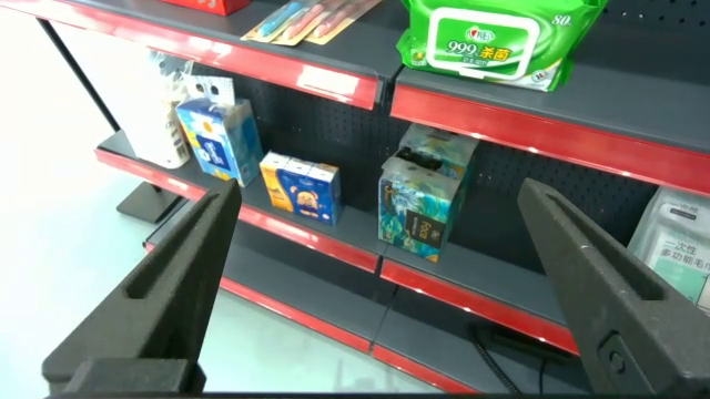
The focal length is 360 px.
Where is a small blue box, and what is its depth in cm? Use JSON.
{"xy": [217, 123], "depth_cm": 73.9}
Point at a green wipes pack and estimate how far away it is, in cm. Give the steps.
Position in the image: (496, 40)
Edge pixels: (397, 45), (576, 45)
Span in pixels = 576 - 397 = 179 px
True span ~ 21.2 cm
Depth = focal length * true span / span in pixels = 360 * 21.2 / 179 = 42.6 cm
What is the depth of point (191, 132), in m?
0.80
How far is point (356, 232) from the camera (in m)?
0.77
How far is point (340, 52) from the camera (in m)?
0.49
